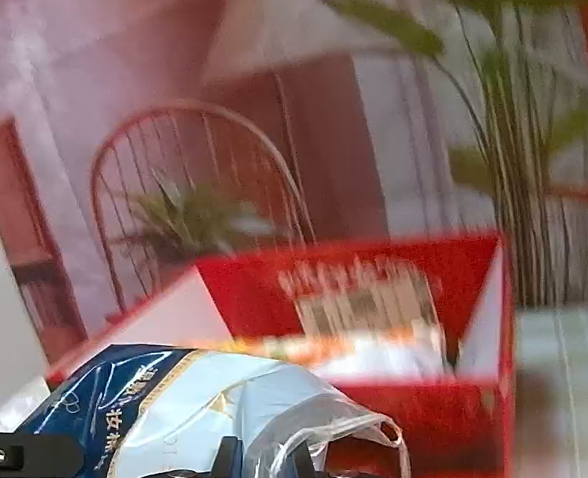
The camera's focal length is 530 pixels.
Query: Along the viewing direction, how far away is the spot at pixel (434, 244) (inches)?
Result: It's roughly 17.7 in from the lens.
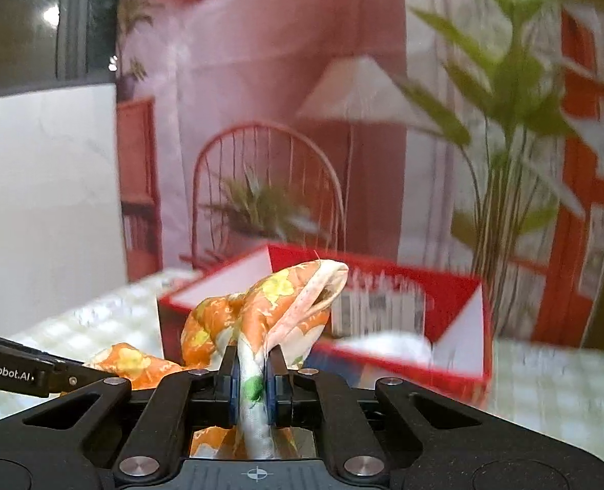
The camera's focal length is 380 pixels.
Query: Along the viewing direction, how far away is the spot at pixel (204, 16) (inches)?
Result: It's roughly 31.3 in from the lens.
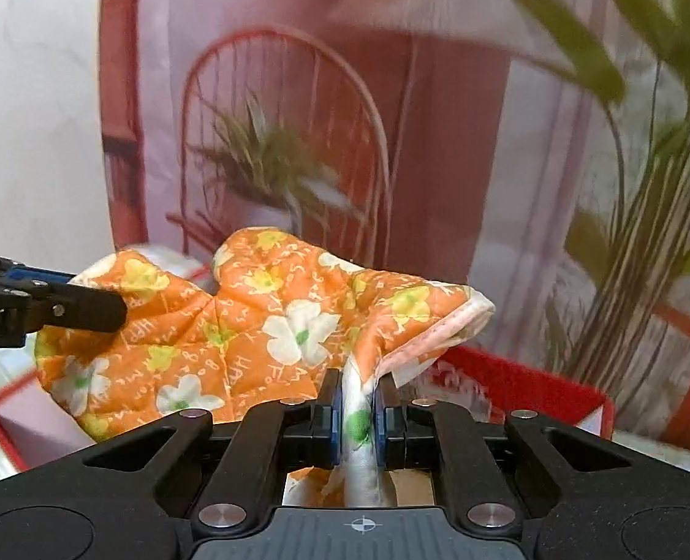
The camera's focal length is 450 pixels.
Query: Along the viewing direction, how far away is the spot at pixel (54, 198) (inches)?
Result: It's roughly 39.7 in from the lens.
